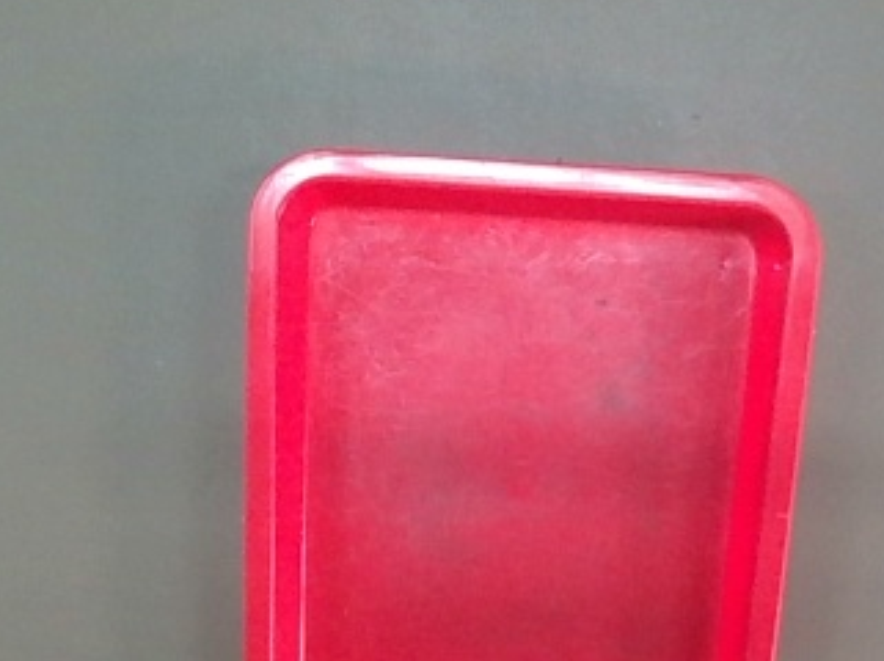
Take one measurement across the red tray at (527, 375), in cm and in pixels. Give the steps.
True size: about 26.2 cm
Edges: (249, 479), (788, 512)
Apparent size = sqrt((788 - 249)^2 + (512 - 479)^2) = 540 px
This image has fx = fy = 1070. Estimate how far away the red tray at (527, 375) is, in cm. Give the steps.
Distance = focal length * true size / apparent size = 1070 * 26.2 / 540 = 51.9 cm
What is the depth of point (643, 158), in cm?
51.0
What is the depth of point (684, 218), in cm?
50.8
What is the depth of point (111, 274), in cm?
52.6
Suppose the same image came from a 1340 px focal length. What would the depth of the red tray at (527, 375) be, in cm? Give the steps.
Distance = focal length * true size / apparent size = 1340 * 26.2 / 540 = 65.0 cm
